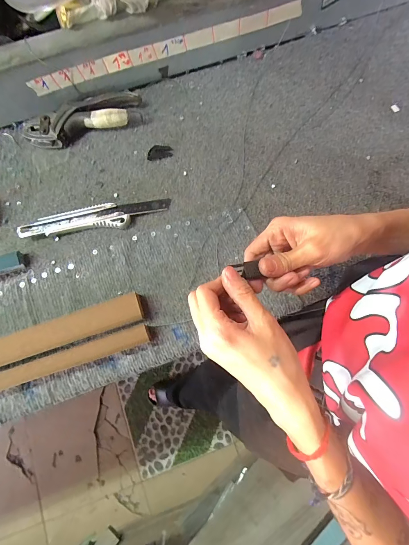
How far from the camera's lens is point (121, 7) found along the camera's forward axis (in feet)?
1.14

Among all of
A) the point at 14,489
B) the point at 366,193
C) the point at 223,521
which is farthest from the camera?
the point at 14,489

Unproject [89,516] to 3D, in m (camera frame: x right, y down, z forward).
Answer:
(-0.461, 0.977, 1.077)

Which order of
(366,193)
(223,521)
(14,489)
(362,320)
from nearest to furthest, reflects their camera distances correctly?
(362,320) < (366,193) < (223,521) < (14,489)

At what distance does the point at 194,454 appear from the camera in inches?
44.52

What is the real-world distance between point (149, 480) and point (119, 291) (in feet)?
3.67

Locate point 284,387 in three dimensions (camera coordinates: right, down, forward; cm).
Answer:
(5.8, 8.4, 19.5)

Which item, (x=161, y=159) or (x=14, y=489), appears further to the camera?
(x=14, y=489)

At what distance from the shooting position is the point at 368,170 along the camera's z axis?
0.40 metres

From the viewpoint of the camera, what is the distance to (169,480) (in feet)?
3.63

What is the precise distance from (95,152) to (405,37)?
0.56 meters

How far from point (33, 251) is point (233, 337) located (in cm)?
31.9

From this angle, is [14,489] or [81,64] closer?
[81,64]

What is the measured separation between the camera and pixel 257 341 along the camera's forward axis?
0.20m

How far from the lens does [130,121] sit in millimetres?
411

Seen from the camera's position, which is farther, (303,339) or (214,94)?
(214,94)

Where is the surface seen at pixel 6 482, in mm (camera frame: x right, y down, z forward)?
(-809, 858, 1103)

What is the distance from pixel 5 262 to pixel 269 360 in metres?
0.35

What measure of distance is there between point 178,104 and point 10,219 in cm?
30.4

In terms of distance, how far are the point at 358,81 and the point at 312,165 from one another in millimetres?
183

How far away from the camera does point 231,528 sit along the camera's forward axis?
0.69 meters

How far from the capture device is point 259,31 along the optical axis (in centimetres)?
42.7

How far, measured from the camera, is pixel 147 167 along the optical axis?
1.296 feet
